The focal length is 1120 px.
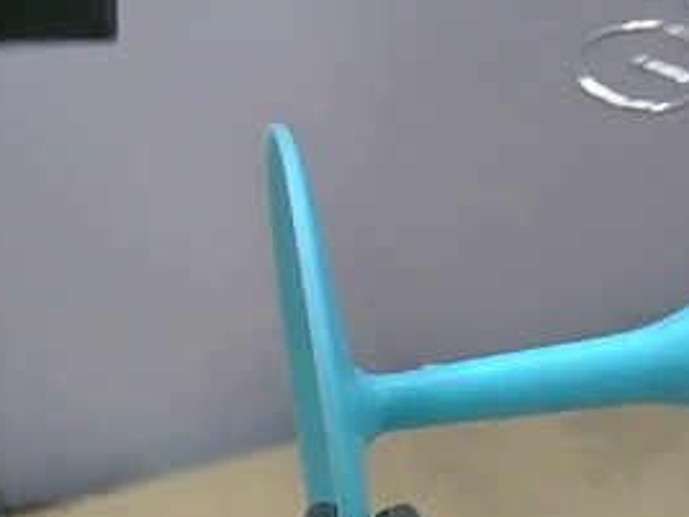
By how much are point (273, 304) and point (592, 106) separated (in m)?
0.25

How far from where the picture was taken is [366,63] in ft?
2.31

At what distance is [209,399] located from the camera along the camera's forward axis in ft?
2.59

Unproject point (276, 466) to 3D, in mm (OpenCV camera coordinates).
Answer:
(-46, 142, 751)

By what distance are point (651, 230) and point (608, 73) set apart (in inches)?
5.22

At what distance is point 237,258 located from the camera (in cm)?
74.4

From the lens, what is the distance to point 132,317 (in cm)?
74.3

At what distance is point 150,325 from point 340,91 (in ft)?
0.65

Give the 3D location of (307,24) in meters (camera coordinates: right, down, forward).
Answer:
(-0.022, -0.135, 0.683)

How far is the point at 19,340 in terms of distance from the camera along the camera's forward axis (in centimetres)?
72.8

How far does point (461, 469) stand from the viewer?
2.395 feet

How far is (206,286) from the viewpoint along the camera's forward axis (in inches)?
29.44

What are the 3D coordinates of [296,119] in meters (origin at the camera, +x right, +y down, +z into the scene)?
(-0.029, -0.084, 0.709)

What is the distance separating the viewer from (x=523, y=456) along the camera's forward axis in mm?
734

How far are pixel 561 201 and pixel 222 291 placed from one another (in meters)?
0.24

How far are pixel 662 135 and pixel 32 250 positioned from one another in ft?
1.41

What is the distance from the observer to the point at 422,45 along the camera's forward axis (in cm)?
71.0
